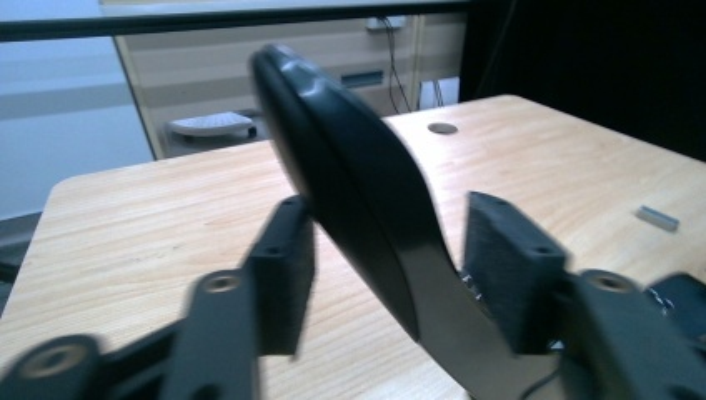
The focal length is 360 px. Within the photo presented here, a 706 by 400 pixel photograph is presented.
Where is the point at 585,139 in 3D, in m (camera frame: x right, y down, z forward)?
(0.363, -0.095, 0.563)

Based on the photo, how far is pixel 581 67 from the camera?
4.222ft

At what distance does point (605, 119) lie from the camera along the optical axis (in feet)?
4.144

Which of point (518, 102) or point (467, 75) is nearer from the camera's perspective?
point (518, 102)

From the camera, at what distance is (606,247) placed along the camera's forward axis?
0.353m

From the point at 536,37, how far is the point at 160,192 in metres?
1.464

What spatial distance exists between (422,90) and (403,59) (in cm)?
18.6

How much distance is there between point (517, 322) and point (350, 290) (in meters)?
0.239

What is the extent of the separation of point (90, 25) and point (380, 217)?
110.4 cm

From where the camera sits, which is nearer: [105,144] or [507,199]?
[507,199]

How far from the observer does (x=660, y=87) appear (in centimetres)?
109.5

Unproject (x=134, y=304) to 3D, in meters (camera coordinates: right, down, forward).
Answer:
(-0.181, 0.086, 0.296)

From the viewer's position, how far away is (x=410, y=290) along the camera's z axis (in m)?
0.086

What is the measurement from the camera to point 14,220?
1223 mm

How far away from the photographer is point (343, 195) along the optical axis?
76 mm

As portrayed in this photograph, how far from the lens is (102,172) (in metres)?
0.478

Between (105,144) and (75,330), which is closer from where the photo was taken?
(75,330)
